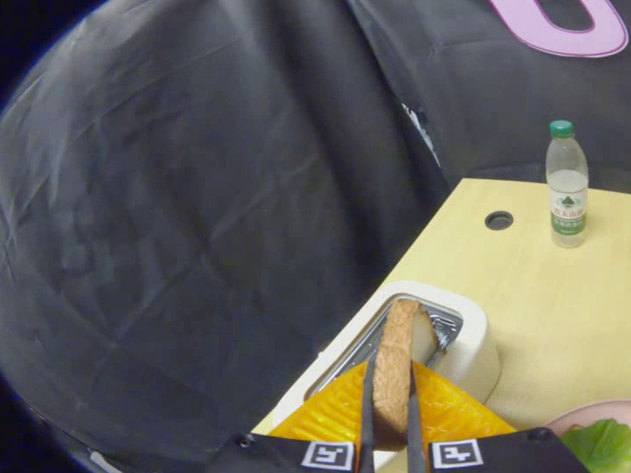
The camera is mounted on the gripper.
What's the distance from my viewpoint to the white toaster at 476,353, in centimeters? No need to be exact. 16cm
How far does the camera sit from the wooden table at 587,332, in centimeters? No need to be exact. 21cm
Can you tell if the surface at 438,413 is more than 12cm away from the camera? (Y/N) N
Let me know the depth of the surface at 179,265. Answer in centimeters. No need to be exact. 46cm
What's the camera's distance to the surface at 397,99, in centimeters? No need to be exact. 58cm
Which is closer to where the photo was taken from, the surface at 288,145 or the surface at 349,409? the surface at 349,409
